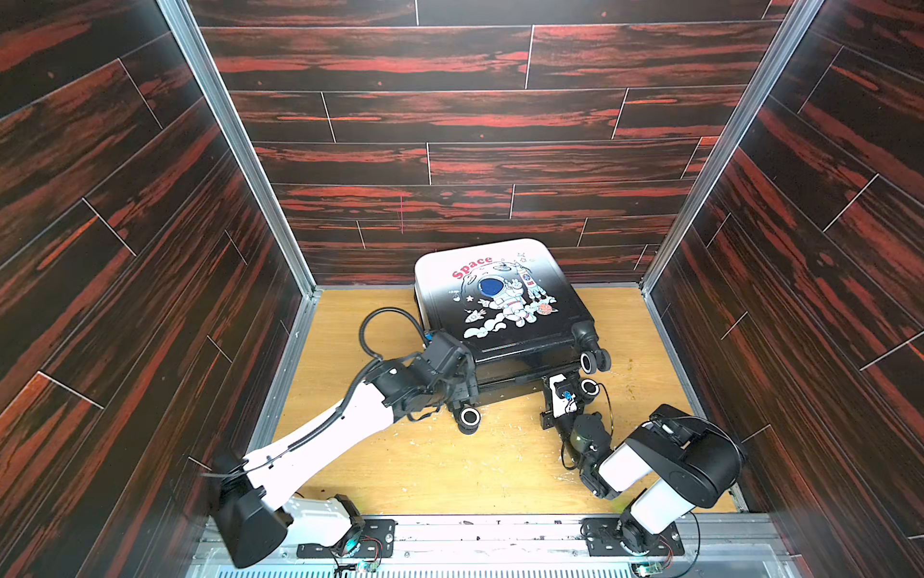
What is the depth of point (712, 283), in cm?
94.4
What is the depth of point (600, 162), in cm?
91.2
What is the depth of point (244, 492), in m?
0.453
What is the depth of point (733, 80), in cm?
77.5
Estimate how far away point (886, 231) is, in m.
0.549
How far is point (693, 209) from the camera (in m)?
0.999
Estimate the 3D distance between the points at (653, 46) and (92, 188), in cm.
103.6
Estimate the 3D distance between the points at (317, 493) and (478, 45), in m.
1.032
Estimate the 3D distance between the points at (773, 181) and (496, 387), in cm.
74.4
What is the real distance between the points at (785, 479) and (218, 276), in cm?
128.8
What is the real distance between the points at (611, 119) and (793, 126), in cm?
34.6
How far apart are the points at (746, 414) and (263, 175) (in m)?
1.343
